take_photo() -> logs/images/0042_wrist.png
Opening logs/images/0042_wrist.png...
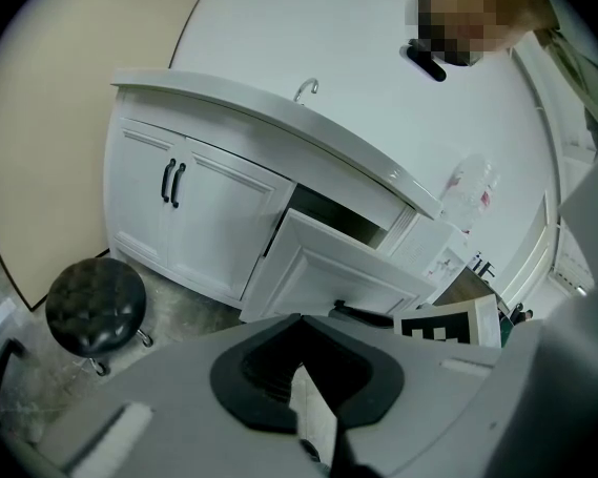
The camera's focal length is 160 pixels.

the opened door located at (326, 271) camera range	199 mm
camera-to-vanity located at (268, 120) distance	275 mm
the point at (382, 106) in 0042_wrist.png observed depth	593 mm
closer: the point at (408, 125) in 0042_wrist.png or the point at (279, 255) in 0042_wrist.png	the point at (279, 255) in 0042_wrist.png
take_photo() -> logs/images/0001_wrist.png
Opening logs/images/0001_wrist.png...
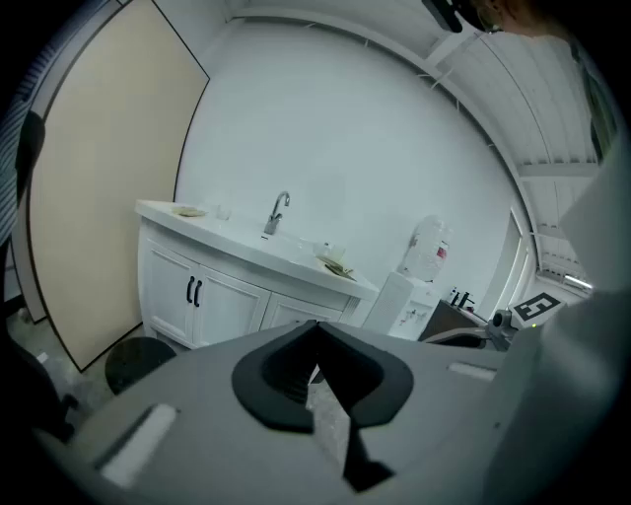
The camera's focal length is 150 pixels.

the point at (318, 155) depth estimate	833 mm
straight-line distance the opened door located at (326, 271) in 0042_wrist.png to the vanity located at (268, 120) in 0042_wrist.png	308 mm
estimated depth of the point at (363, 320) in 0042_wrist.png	202 mm
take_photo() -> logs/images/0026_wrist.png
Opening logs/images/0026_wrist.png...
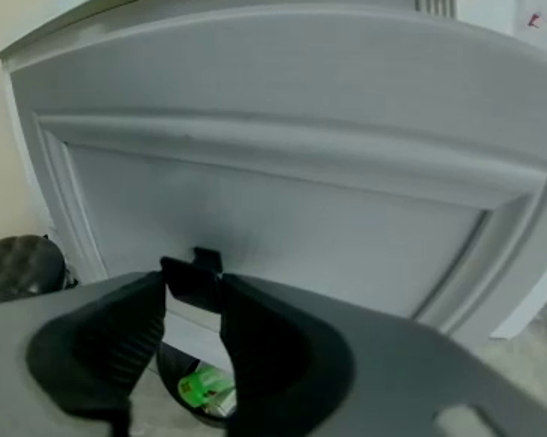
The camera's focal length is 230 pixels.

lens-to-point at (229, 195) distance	99 mm
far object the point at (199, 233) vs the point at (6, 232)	the point at (6, 232)
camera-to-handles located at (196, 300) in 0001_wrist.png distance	479 mm
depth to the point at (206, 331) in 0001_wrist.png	520 mm
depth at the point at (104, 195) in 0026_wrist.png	102 mm
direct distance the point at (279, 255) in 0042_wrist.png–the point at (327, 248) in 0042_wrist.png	57 mm
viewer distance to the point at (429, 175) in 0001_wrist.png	931 mm
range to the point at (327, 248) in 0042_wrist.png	179 mm
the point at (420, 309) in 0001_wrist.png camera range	841 mm
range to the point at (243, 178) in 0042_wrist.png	347 mm
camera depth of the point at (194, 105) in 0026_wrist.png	76 mm
